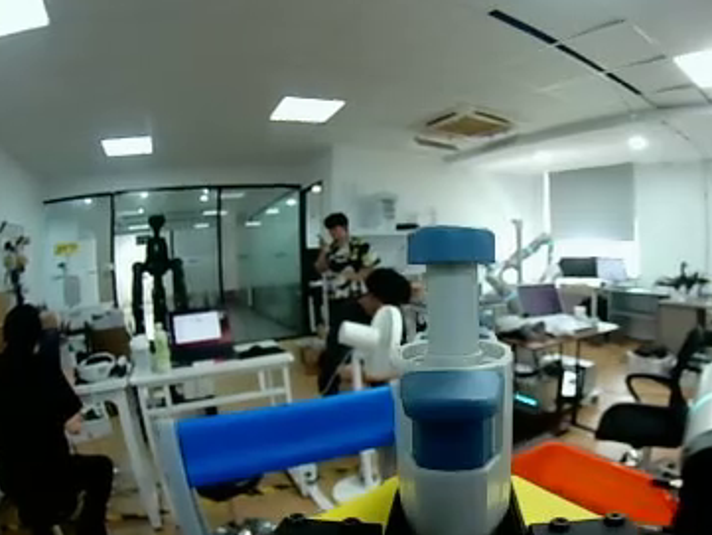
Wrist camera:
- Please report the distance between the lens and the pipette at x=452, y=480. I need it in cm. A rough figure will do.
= 7
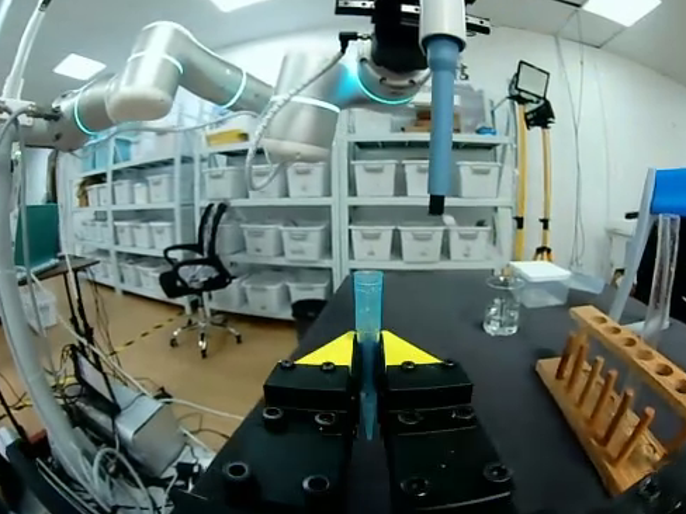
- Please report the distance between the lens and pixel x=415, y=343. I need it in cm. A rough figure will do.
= 42
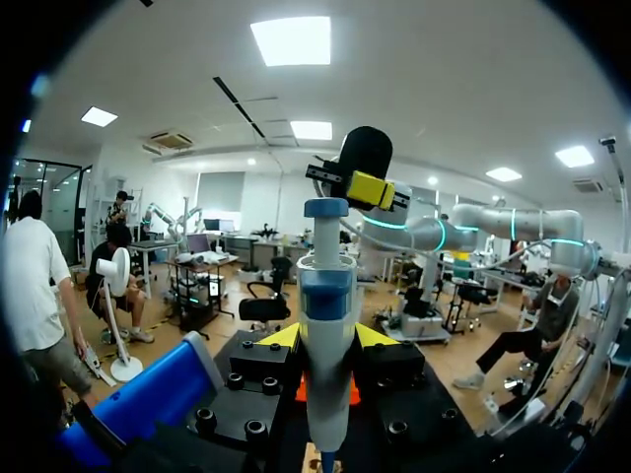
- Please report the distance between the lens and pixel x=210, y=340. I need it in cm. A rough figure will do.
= 168
